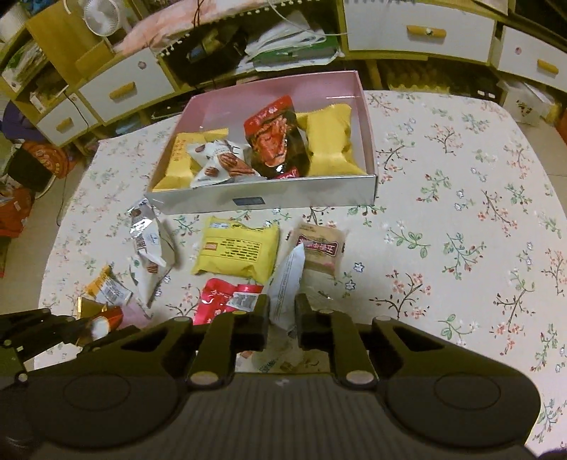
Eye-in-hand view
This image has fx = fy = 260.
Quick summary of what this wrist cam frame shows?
A black gripper is over a floral-patterned tabletop with scattered snack-style packets and an open box holding more packets, with drawers and clutter in the background.
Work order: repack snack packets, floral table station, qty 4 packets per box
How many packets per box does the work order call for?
4 packets
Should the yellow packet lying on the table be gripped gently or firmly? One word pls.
Gently
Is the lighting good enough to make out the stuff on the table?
Yes, the table is evenly lit and the items on it are easy to make out.
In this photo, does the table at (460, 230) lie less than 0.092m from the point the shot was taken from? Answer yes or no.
no
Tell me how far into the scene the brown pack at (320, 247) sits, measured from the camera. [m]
0.219m
